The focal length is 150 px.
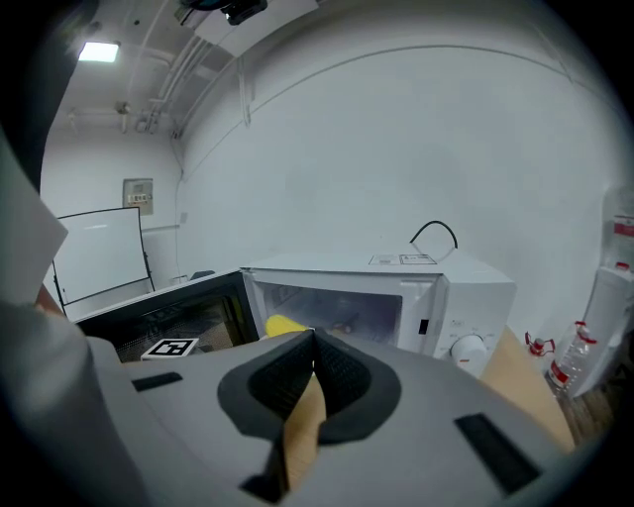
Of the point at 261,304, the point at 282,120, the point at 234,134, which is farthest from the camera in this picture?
the point at 234,134

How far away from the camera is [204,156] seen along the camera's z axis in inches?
48.34

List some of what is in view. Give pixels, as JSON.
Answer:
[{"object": "control dial", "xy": [467, 346]}]

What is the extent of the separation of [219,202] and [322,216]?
1.030 m

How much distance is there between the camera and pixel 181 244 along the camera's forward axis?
1.681m

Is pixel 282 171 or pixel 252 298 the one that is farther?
pixel 282 171

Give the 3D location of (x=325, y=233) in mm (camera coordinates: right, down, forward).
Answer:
(43, -102, 762)

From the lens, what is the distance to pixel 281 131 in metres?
0.766

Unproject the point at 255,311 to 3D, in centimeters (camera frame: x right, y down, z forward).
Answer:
(-13.1, 12.4, 29.1)

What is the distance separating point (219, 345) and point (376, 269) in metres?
0.315

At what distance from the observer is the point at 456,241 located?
0.288 m

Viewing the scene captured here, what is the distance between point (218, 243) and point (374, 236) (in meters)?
1.351

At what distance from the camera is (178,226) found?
64.61 inches

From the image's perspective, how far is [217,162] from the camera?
1118 mm

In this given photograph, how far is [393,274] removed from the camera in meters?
0.158

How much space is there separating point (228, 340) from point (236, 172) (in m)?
1.194

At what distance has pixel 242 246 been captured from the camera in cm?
109.9

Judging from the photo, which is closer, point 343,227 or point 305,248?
point 343,227
